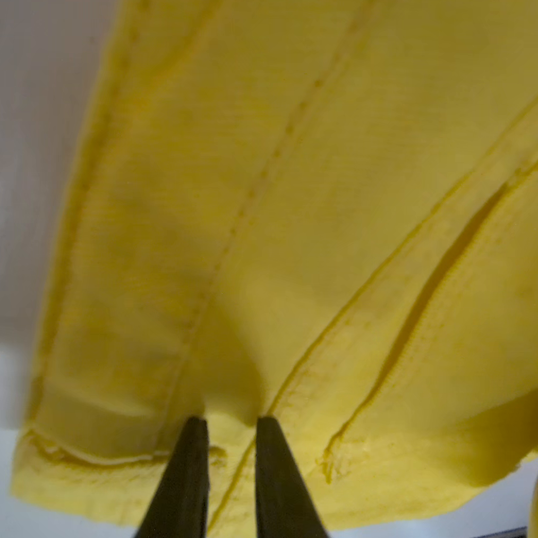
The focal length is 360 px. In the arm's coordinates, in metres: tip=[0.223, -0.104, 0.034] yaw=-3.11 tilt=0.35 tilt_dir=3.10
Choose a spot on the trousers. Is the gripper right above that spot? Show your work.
Trousers: at (359, 165)
Spot straight below the gripper: (218, 394)
Error right in the picture ≈ 0.033 m
Error up in the picture ≈ 0.063 m
Picture right, in the arm's axes = (cos(yaw), sin(yaw)) = (cos(-3.11), sin(-3.11)) = (-1.000, -0.032)
Picture up, in the arm's axes = (-sin(yaw), cos(yaw)) = (0.032, -1.000)
Move = error right × picture right + error up × picture up = 0.033 × (-1.000, -0.032) + 0.063 × (0.032, -1.000) = (-0.031, -0.064) m
Goal = tip + move = (0.223, -0.104) + (-0.031, -0.064) = (0.192, -0.168) m
Length of the move = √((-0.031)² + (-0.064)²) = 0.071 m
Lined up (within 0.02 m)? 0.071 ≥ 0.02, so no
